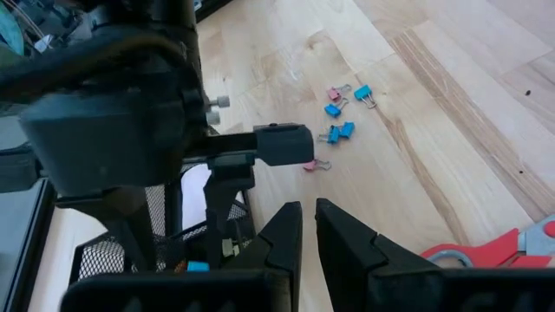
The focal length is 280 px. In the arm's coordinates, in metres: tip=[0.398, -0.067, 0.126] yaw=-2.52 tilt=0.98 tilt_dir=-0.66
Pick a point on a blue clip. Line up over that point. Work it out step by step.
Blue clip: pixel (348, 128)
Spot straight below the gripper: (364, 270)
Error right in the image ≈ 0.008 m (as if seen from straight overhead; perspective puts the point's pixel left of the landing spot)
Error up in the image ≈ 0.128 m
Image right, in the arm's axes = (cos(yaw), sin(yaw)) = (cos(-2.52), sin(-2.52)) = (-0.813, -0.582)
Image up, in the arm's axes = (-sin(yaw), cos(yaw)) = (0.582, -0.813)
Move = error right × image right + error up × image up = 0.008 × (-0.813, -0.582) + 0.128 × (0.582, -0.813) = (0.068, -0.109) m
Target = tip + move = (0.398, -0.067) + (0.068, -0.109) = (0.466, -0.176) m
Distance to move = √(0.068² + (-0.109)²) = 0.128 m
Lined up before moving (within 0.02 m)? 0.128 ≥ 0.02, so no
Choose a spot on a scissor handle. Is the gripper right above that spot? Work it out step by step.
Scissor handle: pixel (490, 255)
Spot straight below the gripper: (364, 270)
Error right in the image ≈ 0.083 m
Error up in the image ≈ 0.001 m
Image right, in the arm's axes = (cos(yaw), sin(yaw)) = (cos(-2.52), sin(-2.52)) = (-0.813, -0.582)
Image up, in the arm's axes = (-sin(yaw), cos(yaw)) = (0.582, -0.813)
Move = error right × image right + error up × image up = 0.083 × (-0.813, -0.582) + 0.001 × (0.582, -0.813) = (-0.067, -0.049) m
Target = tip + move = (0.398, -0.067) + (-0.067, -0.049) = (0.331, -0.116) m
Distance to move = √((-0.067)² + (-0.049)²) = 0.083 m
Lined up (within 0.02 m)? 0.083 ≥ 0.02, so no
